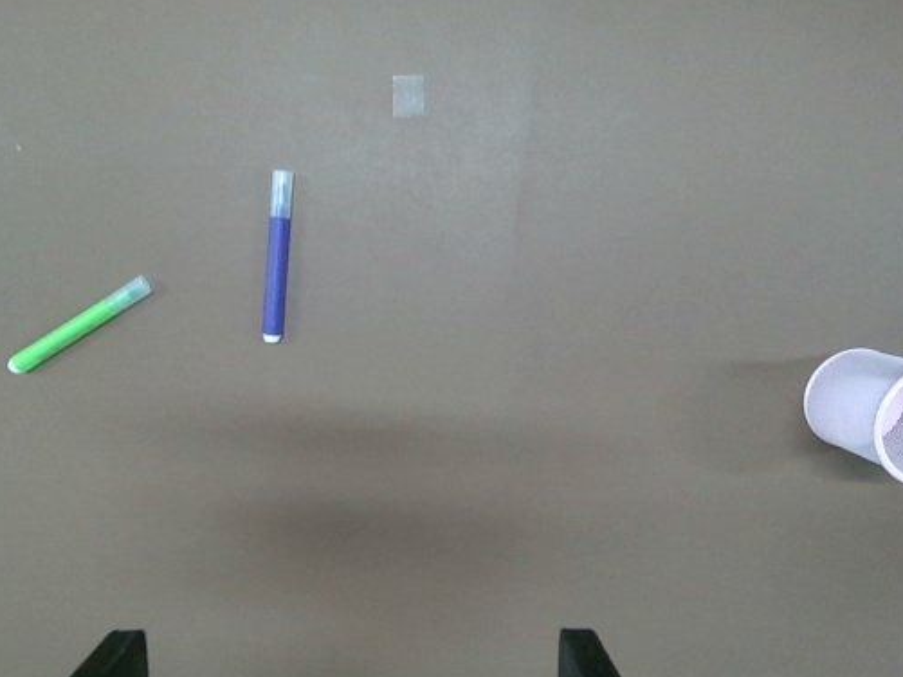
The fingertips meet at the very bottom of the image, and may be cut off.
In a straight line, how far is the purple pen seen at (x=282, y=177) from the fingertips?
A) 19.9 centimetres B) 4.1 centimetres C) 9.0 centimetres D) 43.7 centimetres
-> D
